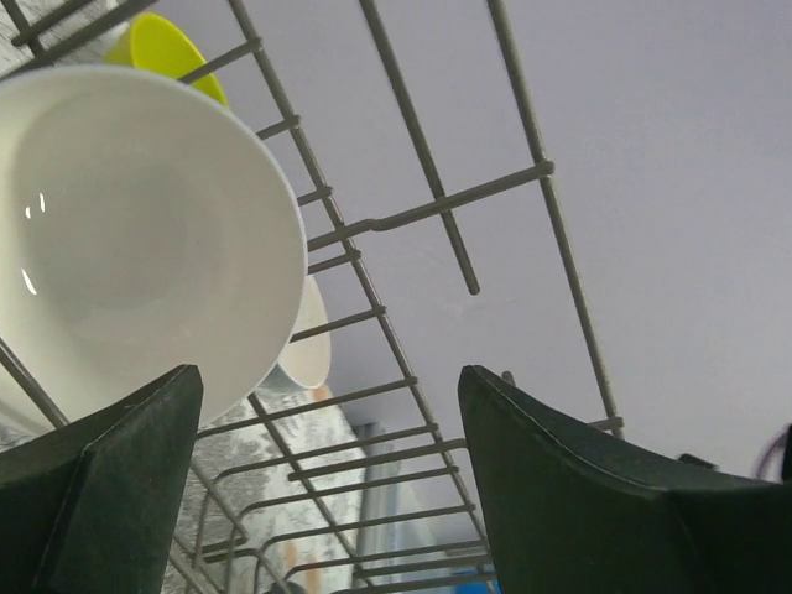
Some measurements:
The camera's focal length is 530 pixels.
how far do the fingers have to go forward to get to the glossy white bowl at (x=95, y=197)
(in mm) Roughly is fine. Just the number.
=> 62
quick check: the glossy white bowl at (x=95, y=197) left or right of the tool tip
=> left
